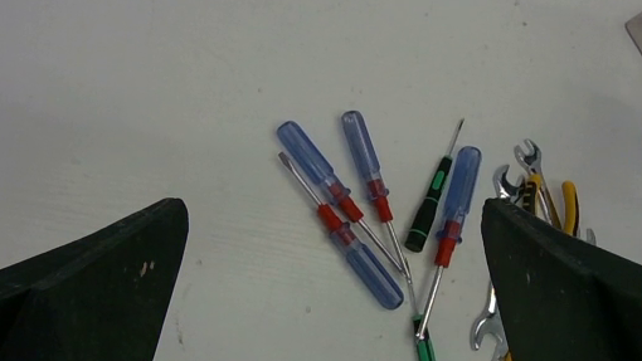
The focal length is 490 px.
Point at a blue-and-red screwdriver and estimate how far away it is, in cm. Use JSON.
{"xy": [467, 162], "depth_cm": 46.1}
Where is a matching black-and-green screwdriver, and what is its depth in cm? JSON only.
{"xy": [426, 215], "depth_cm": 43.1}
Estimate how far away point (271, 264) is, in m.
0.388
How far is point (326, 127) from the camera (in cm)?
43.7
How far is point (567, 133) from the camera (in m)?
0.530
